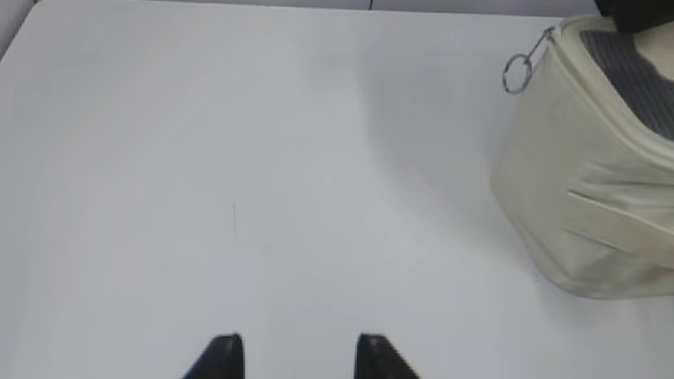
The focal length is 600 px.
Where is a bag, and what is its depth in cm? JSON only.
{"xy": [583, 177], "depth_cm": 36.3}
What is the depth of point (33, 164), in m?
0.492
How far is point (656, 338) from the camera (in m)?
0.403
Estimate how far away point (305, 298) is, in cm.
41.4
